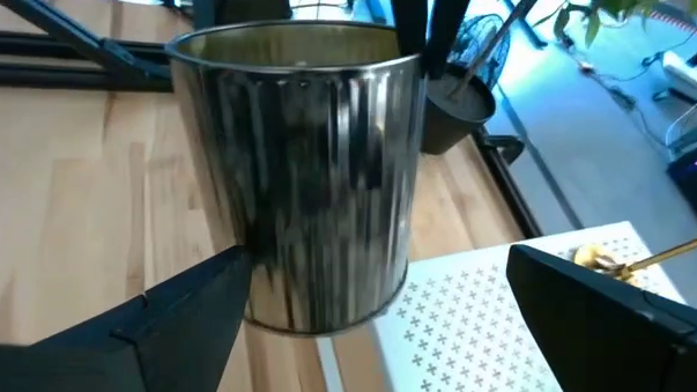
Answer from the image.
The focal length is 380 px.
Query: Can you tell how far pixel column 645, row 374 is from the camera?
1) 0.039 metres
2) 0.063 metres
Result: 2
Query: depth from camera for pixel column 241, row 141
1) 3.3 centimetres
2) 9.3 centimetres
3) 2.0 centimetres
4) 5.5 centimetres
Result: 2
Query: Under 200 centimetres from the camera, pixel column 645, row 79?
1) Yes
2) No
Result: 2
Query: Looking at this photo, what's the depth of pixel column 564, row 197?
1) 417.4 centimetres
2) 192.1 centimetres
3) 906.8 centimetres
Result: 2
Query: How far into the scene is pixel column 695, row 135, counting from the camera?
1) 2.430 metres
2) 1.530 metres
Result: 1
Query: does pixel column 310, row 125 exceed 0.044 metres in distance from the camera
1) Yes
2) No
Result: 1
